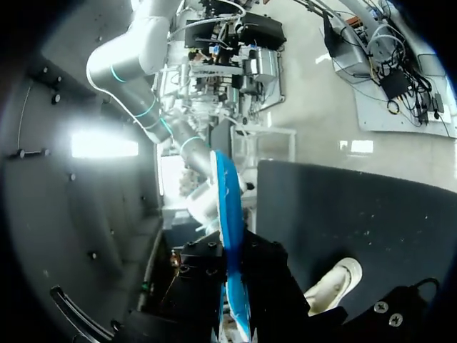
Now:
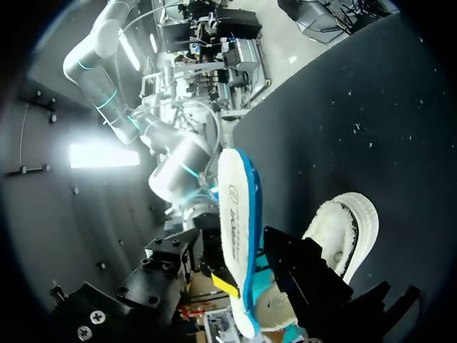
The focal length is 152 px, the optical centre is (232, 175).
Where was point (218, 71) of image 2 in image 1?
[234, 75]
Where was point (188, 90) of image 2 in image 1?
[196, 86]
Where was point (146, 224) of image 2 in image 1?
[137, 214]
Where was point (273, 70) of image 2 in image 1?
[289, 87]
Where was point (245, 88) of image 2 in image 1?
[257, 97]
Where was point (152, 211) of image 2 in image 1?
[143, 201]
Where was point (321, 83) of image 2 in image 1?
[360, 198]
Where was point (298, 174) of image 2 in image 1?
[321, 235]
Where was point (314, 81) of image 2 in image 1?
[357, 193]
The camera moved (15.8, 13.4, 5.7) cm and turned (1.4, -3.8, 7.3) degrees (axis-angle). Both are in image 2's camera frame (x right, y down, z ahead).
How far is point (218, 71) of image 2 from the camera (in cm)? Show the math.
Same point in image 1: (234, 75)
Lens distortion: too large to triangulate
Depth ≈ 186.7 cm
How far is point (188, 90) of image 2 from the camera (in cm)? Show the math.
Same point in image 1: (196, 86)
Lens distortion: too large to triangulate
Depth ≈ 330.5 cm
